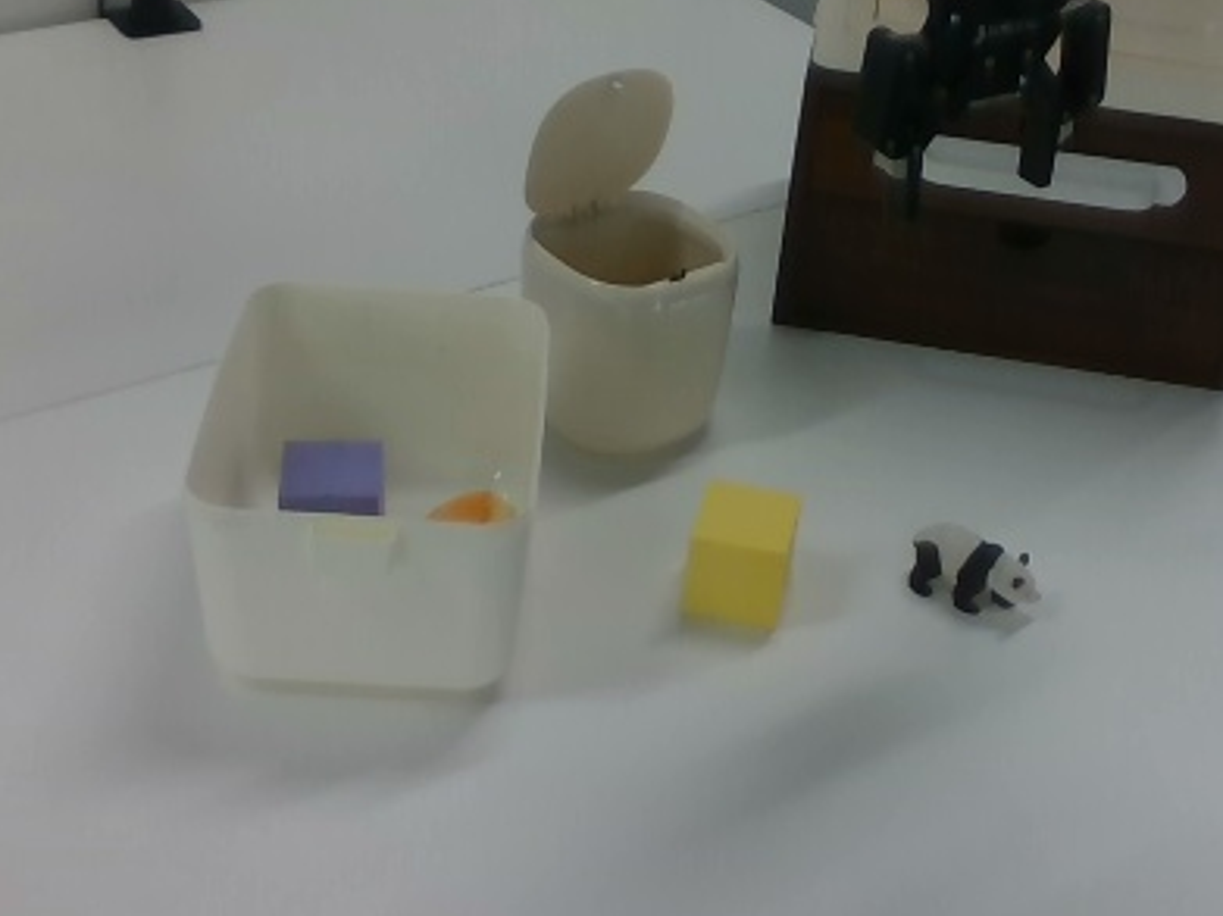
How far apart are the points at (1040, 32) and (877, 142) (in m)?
0.106
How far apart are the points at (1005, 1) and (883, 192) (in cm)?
12.4
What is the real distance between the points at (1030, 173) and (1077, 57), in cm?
7.0
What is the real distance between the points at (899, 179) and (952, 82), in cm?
5.7
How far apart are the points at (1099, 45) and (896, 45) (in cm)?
13.0
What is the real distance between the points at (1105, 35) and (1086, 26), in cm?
1.2
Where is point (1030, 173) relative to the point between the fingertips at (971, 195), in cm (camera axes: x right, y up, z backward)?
3.6, 1.4, -1.9
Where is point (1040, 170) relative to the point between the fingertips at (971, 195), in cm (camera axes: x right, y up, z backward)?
4.0, 1.5, -1.1
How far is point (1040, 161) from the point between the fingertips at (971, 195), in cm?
4.5
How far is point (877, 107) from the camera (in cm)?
98.7
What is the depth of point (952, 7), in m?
0.955
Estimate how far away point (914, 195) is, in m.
1.005
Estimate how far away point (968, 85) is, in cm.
97.7
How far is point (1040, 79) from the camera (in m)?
0.999
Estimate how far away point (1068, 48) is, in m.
1.031
